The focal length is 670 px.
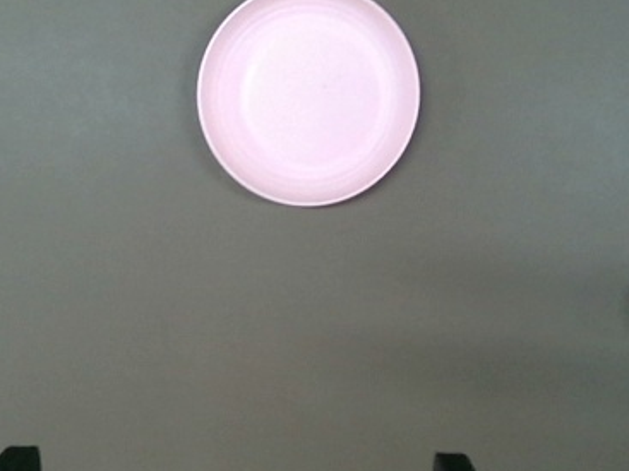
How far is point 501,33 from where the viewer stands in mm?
618

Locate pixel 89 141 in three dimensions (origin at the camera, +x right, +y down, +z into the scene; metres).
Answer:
(-0.213, -0.089, 0.619)

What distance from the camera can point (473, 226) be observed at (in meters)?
0.634

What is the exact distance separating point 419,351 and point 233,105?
29.2 centimetres

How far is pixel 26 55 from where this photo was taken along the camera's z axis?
0.610 m

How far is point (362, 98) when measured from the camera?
0.613m

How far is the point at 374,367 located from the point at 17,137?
0.406m

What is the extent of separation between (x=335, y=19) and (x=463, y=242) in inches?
9.36

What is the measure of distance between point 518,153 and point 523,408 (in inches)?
9.65

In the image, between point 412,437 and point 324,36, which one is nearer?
point 324,36

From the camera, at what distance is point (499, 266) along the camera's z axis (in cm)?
63.8

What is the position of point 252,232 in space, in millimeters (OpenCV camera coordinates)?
(-59, -3, 630)

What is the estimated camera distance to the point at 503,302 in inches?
25.23

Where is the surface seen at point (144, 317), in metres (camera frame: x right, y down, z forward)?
(-0.165, 0.080, 0.636)

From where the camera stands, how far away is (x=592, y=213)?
0.636 metres

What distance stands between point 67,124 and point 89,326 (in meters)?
0.196

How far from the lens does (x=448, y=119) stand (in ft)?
2.046

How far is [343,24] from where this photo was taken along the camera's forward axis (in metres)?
0.602

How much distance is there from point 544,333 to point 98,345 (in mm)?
430
